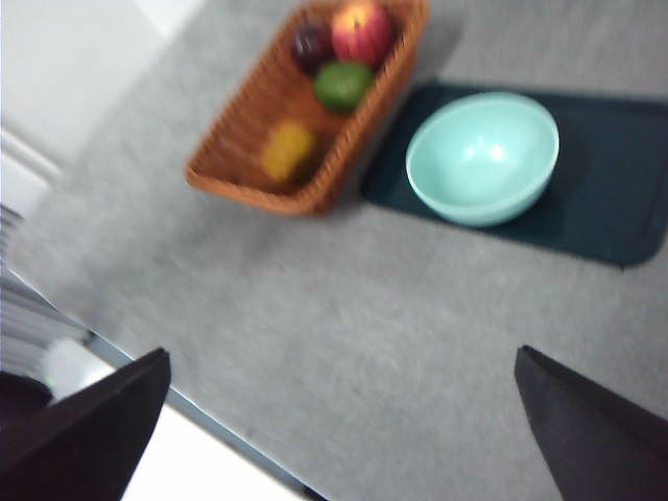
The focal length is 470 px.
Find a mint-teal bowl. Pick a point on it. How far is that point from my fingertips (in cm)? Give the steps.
Where the fingertips would meet: at (346, 362), depth ≈ 12.3 cm
Mint-teal bowl: at (481, 158), depth ≈ 43.8 cm
Ahead = object depth - fingertip depth = 43.8 - 12.3 = 31.5 cm
Right of the fingertips ≈ 12.8 cm
Down from the fingertips ≈ -11.4 cm
Straight-line distance = √(ahead² + right² + down²) = √(31.5² + 12.8² + (-11.4)²) = 35.9 cm
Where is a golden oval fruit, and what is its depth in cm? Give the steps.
Pixel: (288, 149)
Edges: (265, 172), (306, 128)
Size in the image = √((306 - 265)² + (172 - 128)²) = 60 px
Real size ≈ 6.3 cm
Depth = focal length × real size / size in the image = 470 × 6.3 / 60 = 49.4 cm
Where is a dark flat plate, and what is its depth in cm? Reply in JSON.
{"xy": [606, 198], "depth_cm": 38.3}
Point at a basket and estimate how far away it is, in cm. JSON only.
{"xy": [249, 125], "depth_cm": 56.5}
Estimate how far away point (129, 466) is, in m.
0.105
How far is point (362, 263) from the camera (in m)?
0.451
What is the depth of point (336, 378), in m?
0.405
